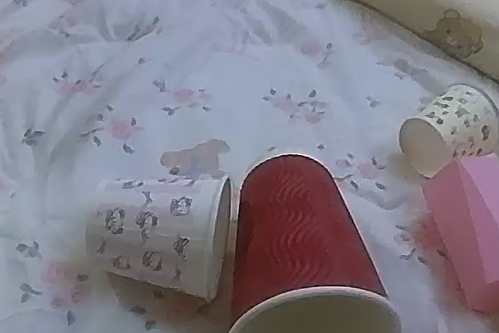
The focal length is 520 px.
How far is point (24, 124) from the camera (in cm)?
37.5
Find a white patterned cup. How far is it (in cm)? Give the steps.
Position in the image: (156, 235)
Opposite edges: (159, 179), (159, 288)
Apparent size = 288 − 179 = 109 px
True size ≈ 5.9 cm
Depth = focal length × true size / apparent size = 520 × 5.9 / 109 = 28.1 cm
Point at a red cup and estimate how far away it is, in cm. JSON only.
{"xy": [300, 270], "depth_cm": 23.2}
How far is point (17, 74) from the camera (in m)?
0.399
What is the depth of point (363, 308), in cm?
23.0
